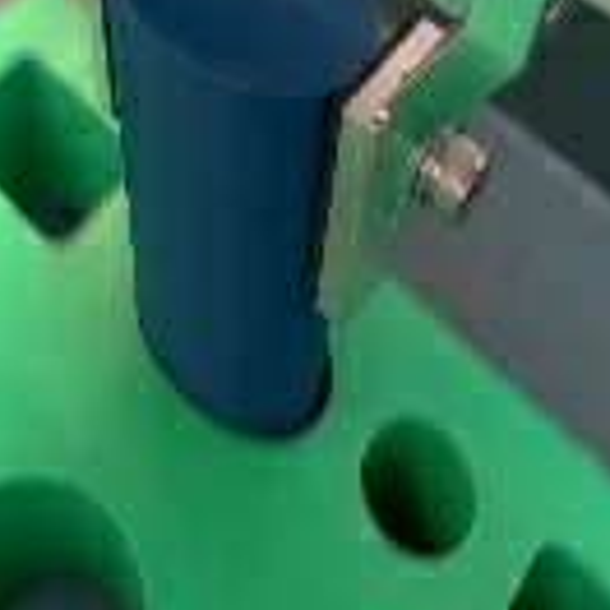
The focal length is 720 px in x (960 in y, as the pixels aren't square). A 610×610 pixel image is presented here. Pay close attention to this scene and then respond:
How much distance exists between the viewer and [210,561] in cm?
15.6

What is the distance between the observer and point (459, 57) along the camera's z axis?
110mm

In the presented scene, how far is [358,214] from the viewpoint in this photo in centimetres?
12.5

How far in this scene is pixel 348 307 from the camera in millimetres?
140

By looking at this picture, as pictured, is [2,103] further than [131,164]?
Yes

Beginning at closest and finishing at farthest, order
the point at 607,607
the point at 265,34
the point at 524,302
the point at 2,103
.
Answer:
the point at 265,34, the point at 607,607, the point at 2,103, the point at 524,302

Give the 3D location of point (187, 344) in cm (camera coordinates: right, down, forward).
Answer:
(-2.6, 0.6, 15.6)

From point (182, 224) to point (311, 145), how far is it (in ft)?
0.092

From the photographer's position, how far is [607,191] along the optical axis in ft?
0.945

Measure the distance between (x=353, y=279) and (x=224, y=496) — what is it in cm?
5.3

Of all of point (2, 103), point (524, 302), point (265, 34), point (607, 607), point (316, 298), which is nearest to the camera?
point (265, 34)

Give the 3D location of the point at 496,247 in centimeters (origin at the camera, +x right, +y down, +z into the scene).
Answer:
(6.8, -1.5, 27.1)

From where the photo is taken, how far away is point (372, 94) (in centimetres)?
11.8

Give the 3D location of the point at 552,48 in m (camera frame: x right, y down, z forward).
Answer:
(0.089, -0.070, 0.278)

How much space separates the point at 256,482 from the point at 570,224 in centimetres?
16.6

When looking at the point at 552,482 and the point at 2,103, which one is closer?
the point at 552,482

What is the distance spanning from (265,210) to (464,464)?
0.077 metres

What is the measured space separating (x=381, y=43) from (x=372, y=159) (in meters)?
0.019

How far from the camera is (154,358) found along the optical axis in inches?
6.84

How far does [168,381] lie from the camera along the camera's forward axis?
17.3cm

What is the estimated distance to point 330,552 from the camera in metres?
0.161

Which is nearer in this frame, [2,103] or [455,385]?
[455,385]
